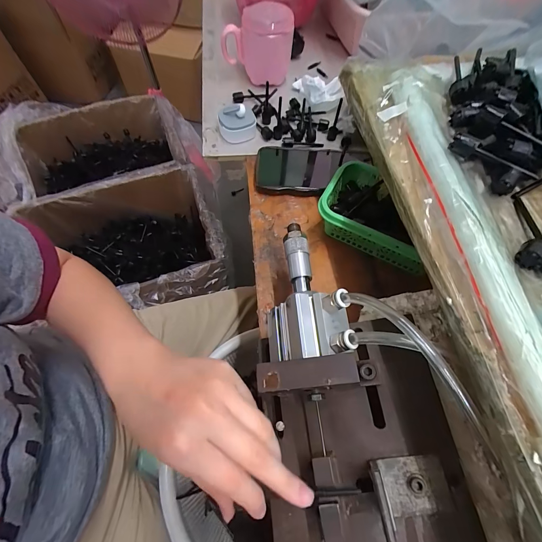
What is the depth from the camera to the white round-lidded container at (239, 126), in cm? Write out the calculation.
Edge pixels: (237, 103), (237, 144)
Physical span across the line of sight ≈ 6.0 cm
Span in pixels = 144 − 103 = 41 px
Focal length ≈ 290 px
Distance from the camera = focal length × physical span ÷ span in pixels = 290 × 6.0 ÷ 41 = 42.4 cm
